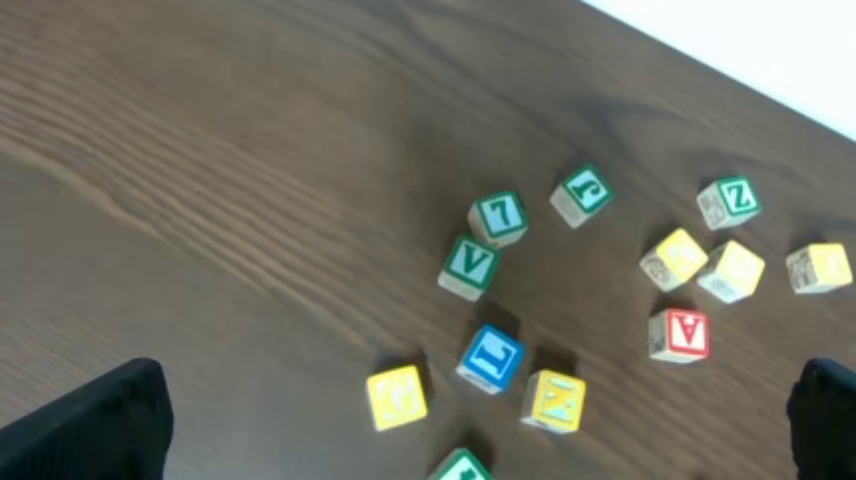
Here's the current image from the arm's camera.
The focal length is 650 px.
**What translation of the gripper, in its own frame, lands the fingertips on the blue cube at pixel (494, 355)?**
1.3 cm right, 20.9 cm down, 23.9 cm forward

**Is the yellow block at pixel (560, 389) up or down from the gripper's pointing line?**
down

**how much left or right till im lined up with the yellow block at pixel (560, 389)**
5.4 cm right

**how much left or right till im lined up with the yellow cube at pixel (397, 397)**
4.5 cm left

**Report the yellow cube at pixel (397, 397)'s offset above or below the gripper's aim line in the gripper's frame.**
21.7 cm down

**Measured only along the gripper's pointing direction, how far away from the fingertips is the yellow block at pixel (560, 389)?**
22.9 cm

